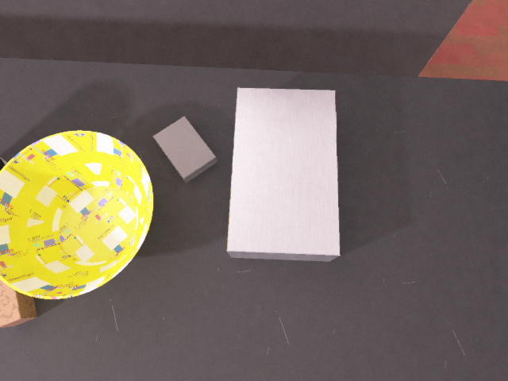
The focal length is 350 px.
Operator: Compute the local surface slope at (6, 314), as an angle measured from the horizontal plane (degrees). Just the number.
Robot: 0
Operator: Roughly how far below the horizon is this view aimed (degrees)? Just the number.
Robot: 73
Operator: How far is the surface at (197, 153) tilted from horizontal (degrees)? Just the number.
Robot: 0
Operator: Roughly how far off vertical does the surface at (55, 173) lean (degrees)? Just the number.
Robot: 30
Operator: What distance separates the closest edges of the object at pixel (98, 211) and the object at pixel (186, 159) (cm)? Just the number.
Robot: 5
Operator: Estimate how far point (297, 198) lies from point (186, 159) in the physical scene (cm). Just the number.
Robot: 15
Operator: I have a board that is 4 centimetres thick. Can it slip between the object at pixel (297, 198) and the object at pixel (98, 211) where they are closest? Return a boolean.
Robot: true
